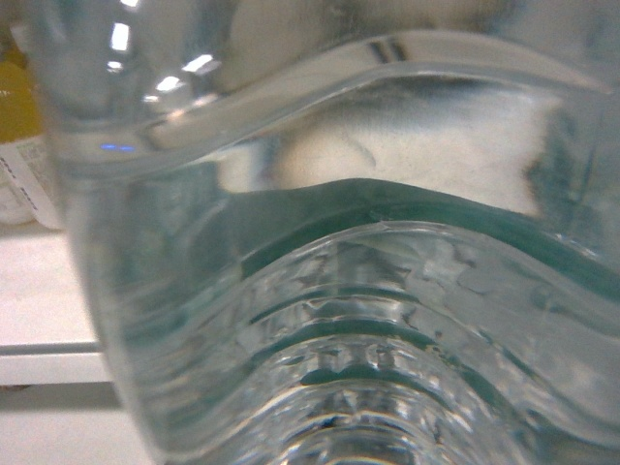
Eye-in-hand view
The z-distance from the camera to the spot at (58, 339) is 30.4 cm.
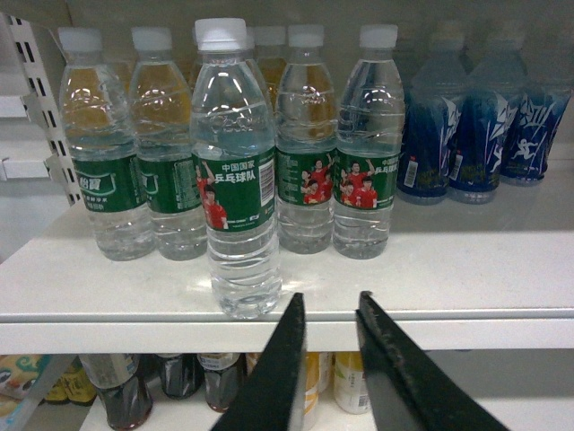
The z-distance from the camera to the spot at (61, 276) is 37.3 cm.
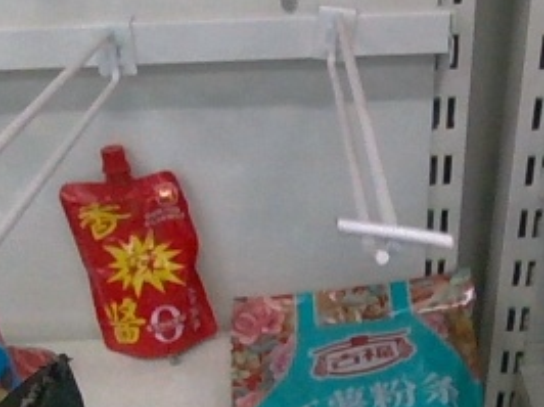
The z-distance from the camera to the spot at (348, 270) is 68.5 cm.
